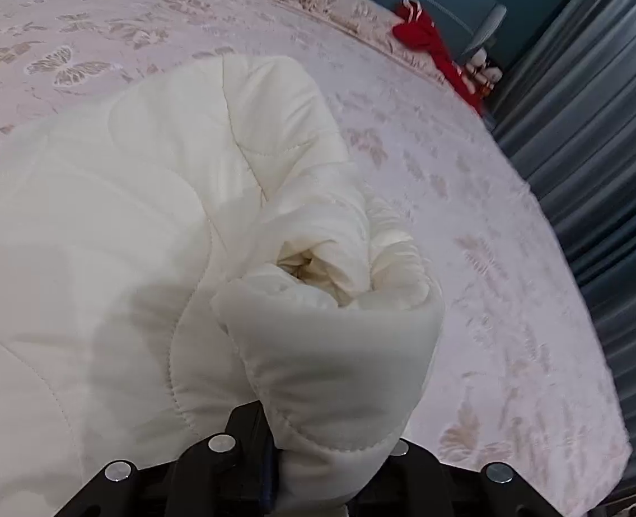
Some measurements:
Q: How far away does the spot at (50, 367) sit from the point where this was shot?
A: About 12.8 cm.
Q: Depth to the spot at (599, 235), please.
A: 113.4 cm, roughly.
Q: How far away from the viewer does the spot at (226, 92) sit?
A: I'd say 19.2 cm.
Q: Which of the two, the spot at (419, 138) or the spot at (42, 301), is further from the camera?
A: Probably the spot at (419, 138).
